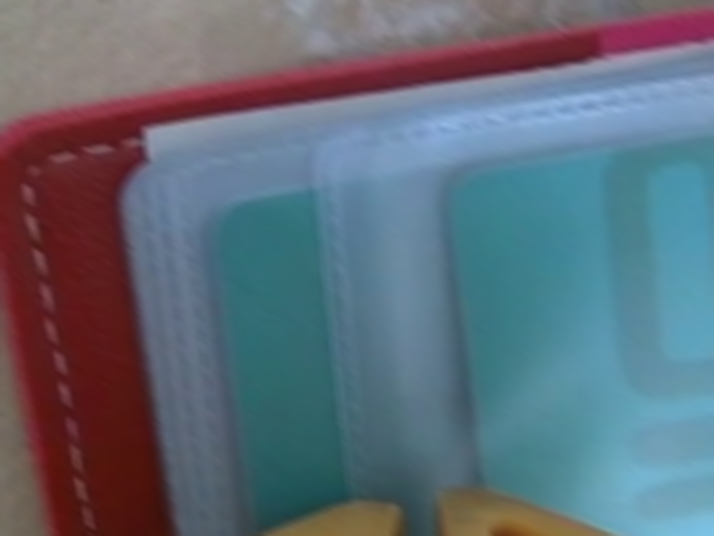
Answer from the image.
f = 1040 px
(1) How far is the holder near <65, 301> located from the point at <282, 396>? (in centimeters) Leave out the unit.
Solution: 1.9
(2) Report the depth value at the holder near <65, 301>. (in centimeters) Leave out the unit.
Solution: 8.4
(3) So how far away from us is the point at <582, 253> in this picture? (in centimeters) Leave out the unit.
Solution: 8.6
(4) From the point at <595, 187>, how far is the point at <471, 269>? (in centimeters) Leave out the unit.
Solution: 1.3
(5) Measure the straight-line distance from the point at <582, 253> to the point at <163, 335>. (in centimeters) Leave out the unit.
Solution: 3.5
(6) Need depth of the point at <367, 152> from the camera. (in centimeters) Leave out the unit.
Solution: 8.3
